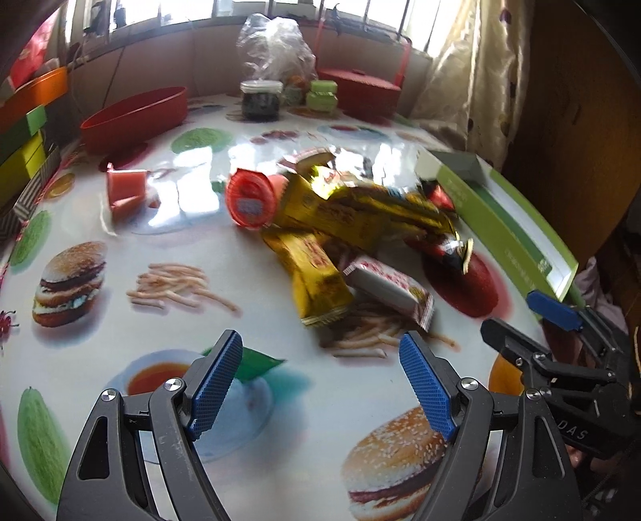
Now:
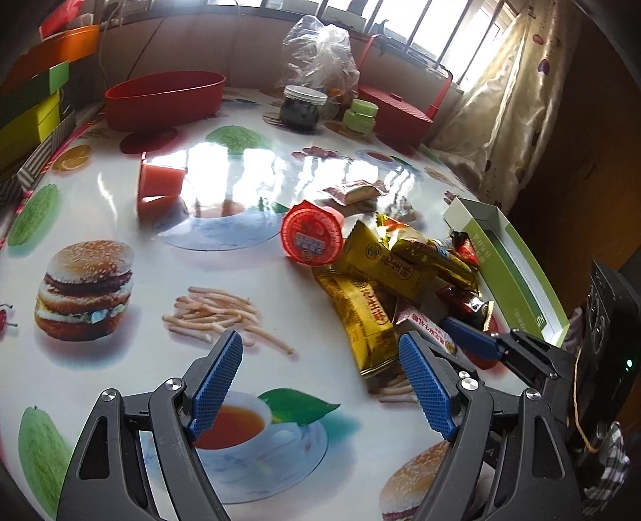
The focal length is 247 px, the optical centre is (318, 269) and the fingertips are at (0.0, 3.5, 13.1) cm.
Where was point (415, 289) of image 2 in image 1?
[364, 236]
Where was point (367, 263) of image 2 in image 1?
[303, 213]
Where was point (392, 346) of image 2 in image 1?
[341, 293]
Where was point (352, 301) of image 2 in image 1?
[291, 250]
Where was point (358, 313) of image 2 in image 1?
[295, 260]
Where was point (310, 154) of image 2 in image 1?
[270, 138]
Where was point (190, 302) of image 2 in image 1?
[149, 276]
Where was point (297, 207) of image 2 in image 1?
[234, 176]
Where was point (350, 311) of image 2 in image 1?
[290, 261]
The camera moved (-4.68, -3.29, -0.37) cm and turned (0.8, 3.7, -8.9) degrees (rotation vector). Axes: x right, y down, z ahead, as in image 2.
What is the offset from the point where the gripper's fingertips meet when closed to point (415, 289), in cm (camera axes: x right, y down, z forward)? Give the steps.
In image 1: (364, 236)
Lens distortion: too large to triangulate
Depth ~ 17.6 cm
Right of the camera ~ 7.4 cm
Down from the camera ~ 1.6 cm
From the fingertips = (right, down, depth) - fingertips = (7.4, 1.6, 17.6) - (0.0, 3.5, 13.1) = (7.4, -1.9, 4.5) cm
Would closing now pinch that exact spot? no
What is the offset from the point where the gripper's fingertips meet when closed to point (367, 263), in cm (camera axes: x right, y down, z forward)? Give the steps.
In image 1: (303, 213)
Lens distortion: small
Corrected for the turn = (303, 213) rotated by (-0.8, -3.7, 8.9) degrees = (296, 213)
Disparity in x = 296 - 367 = -71 px
Pixels from centre = 296 - 318 = -22 px
Depth = (focal length * move right - pixels from centre * move ahead) / disparity = (247 * (-4.68) - (-22) * (-0.37)) / (-71) = (-1155.96 - 8.14) / (-71) = -1164.1 / (-71) = 16.4 cm
Right of the camera = (x - centre x) * depth / focal length = (367 - 318) * 16.4 / 247 = 3.3 cm
Down from the camera = (y - centre y) * depth / focal length = (263 - 269) * 16.4 / 247 = -0.4 cm
From the fingertips = (right, down, depth) - fingertips = (3.3, -0.4, 16.4) - (0.0, 3.5, 13.1) = (3.3, -3.9, 3.3) cm
Would closing now pinch that exact spot? no
